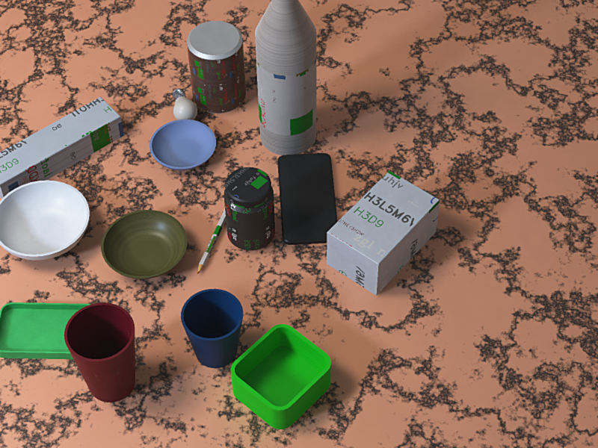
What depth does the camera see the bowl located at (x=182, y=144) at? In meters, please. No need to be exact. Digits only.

1.7

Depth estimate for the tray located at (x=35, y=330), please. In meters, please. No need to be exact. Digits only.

1.5

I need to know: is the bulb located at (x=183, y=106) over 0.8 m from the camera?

yes

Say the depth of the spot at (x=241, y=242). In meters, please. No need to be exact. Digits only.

1.5

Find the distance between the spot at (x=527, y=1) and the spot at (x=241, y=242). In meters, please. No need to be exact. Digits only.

0.6

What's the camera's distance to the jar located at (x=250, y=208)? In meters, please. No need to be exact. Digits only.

1.5

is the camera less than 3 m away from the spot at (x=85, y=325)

yes

